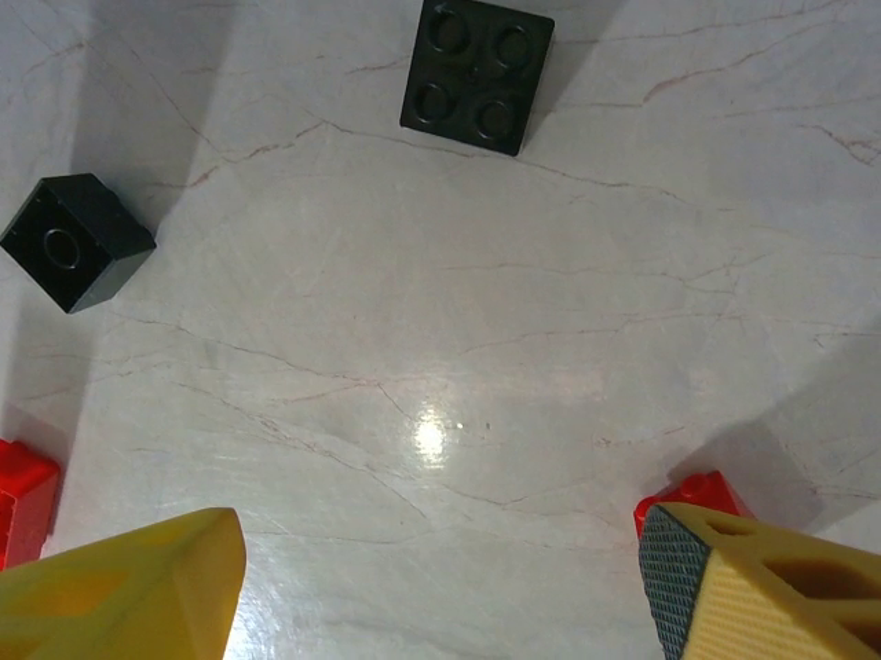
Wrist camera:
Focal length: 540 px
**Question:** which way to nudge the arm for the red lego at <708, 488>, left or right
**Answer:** I'm going with right.

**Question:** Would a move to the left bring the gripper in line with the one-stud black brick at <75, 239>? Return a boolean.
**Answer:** True

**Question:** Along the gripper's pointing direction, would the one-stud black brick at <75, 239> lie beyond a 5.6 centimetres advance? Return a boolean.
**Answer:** True

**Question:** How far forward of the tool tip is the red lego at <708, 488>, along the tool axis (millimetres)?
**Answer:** Around 60 millimetres forward.

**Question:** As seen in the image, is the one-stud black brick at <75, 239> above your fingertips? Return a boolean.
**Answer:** True.

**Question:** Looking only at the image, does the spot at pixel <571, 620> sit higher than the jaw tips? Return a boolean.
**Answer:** False.

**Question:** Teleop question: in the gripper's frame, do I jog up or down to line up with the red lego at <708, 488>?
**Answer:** Move the gripper down.

